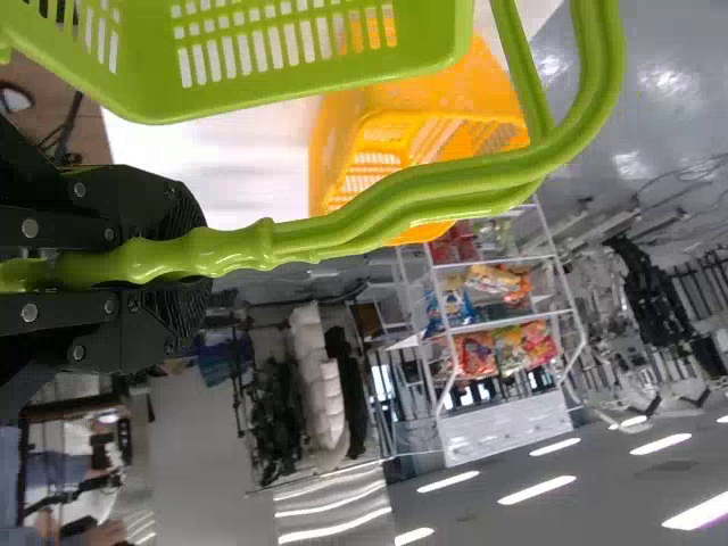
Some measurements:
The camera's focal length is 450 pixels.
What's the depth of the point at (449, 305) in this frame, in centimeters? 203.0
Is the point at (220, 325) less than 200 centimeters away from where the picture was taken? nope
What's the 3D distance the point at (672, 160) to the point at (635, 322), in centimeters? 158.9
